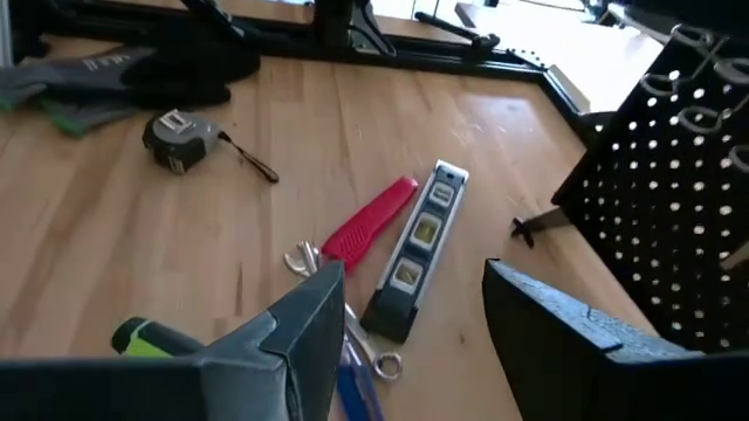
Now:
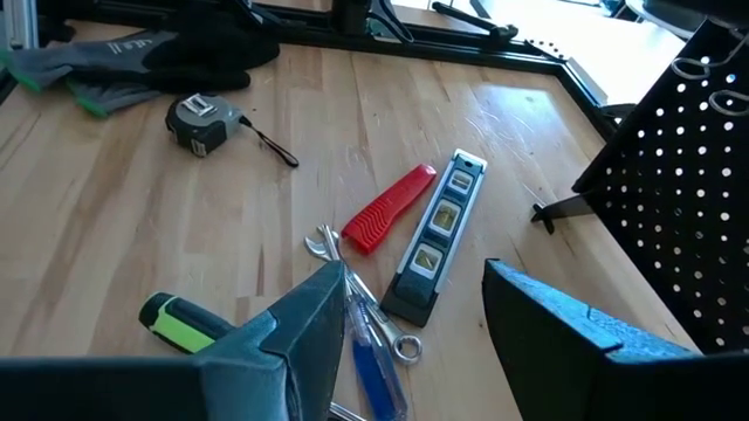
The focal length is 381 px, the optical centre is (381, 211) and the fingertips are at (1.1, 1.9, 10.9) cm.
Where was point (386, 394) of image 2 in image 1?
[365, 415]
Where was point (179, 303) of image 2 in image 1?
[153, 327]
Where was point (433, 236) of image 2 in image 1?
[414, 250]
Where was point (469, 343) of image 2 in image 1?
[448, 357]
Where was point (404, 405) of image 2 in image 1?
out of view
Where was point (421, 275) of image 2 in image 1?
[402, 290]
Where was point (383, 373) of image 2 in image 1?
[362, 394]
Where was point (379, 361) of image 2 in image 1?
[358, 382]
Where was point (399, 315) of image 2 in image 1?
[379, 332]
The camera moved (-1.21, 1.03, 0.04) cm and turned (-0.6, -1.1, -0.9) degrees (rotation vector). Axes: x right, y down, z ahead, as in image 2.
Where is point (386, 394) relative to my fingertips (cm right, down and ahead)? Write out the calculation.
In image 1: (365, 415)
Lens distortion: small
Without the rotation = (365, 415) rotated by (0.6, 1.1, 0.9) degrees = (369, 410)
Parallax in x = 369 − 386 = -17 px
Pixels from centre = 369 − 381 = -12 px
Depth = (focal length × move right − pixels from centre × move ahead) ÷ parallax = (381 × (-1.21) − (-12) × 0.04) ÷ (-17) = (-461.01 − (-0.48)) ÷ (-17) = -460.53 ÷ (-17) = 27.1 cm
Right of the camera ≈ 0.3 cm
Down from the camera ≈ 13.2 cm
Offset = (right, down, depth) − fingertips = (0.3, 13.2, 27.1) − (1.1, 1.9, 10.9) = (-0.8, 11.3, 16.2) cm
Would closing now pinch that exact spot? no
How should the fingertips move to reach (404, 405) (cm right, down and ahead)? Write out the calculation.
In image 1: out of view, so can't triangulate
Estimated depth ≈ 26.1 cm
Right of the camera = (x − centre x) × depth ÷ focal length = (404 − 381) × 26.1 ÷ 381 = 1.6 cm
Down from the camera = (y − centre y) × depth ÷ focal length = (405 − 211) × 26.1 ÷ 381 = 13.3 cm
Offset = (right, down, depth) − fingertips = (1.6, 13.3, 26.1) − (1.1, 1.9, 10.9) = (0.5, 11.4, 15.2) cm
Would closing now pinch that exact spot? no
